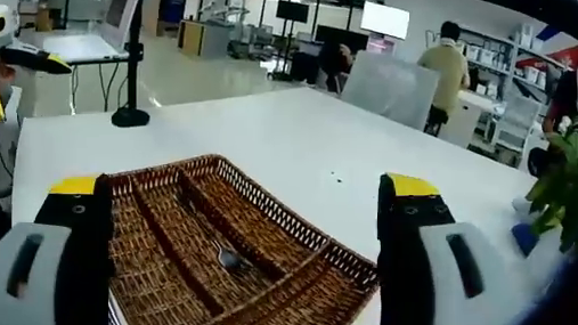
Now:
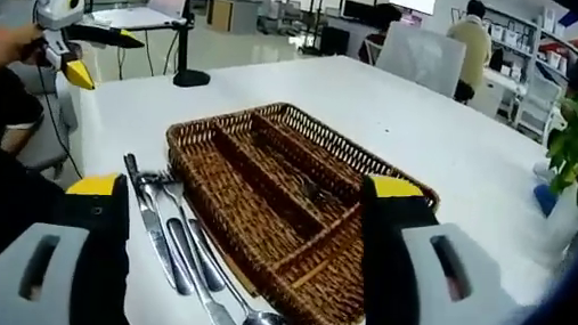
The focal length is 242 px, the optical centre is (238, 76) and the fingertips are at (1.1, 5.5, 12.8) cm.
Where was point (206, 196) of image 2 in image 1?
[114, 257]
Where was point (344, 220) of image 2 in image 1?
[263, 296]
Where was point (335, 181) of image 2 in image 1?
[256, 253]
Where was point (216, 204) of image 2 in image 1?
[121, 266]
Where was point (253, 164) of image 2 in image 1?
[162, 230]
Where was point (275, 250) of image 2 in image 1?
[178, 320]
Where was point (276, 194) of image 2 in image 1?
[183, 264]
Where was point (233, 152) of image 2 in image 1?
[147, 211]
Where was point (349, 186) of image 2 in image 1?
[269, 261]
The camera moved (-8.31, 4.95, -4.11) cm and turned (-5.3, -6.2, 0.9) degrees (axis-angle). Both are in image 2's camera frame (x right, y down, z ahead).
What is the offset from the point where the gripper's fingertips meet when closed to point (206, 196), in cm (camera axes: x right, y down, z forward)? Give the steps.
In image 1: (114, 257)
Lens distortion: too large to triangulate
Estimated depth: about 24.2 cm
Right of the camera: about -3.5 cm
Down from the camera: about 13.4 cm
From the fingertips = (right, down, depth) - fingertips = (-3.5, 13.4, 24.2) - (1.1, 5.5, 12.8) = (-4.6, 7.9, 11.4) cm
Between the fingers? no
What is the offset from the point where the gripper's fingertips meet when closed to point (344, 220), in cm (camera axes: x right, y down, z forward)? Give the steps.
In image 1: (263, 296)
Lens distortion: too large to triangulate
Estimated depth: about 22.0 cm
Right of the camera: about 12.1 cm
Down from the camera: about 16.6 cm
From the fingertips = (right, down, depth) - fingertips = (12.1, 16.6, 22.0) - (1.1, 5.5, 12.8) = (11.0, 11.1, 9.2) cm
Between the fingers? no
